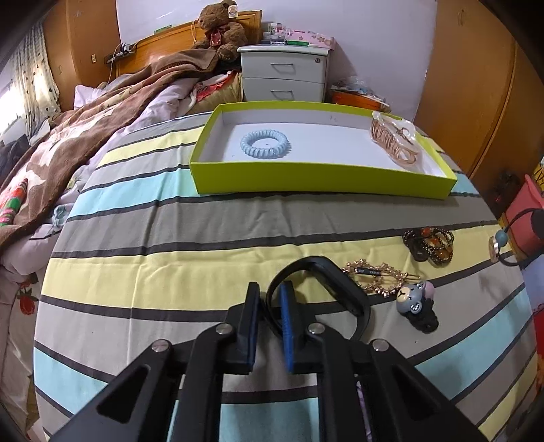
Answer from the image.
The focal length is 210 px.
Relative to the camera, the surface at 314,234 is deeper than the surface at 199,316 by 1.4in.
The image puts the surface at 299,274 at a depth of 5.4in.
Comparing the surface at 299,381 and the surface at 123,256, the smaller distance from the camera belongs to the surface at 299,381.
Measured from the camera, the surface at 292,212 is 6.6in away.
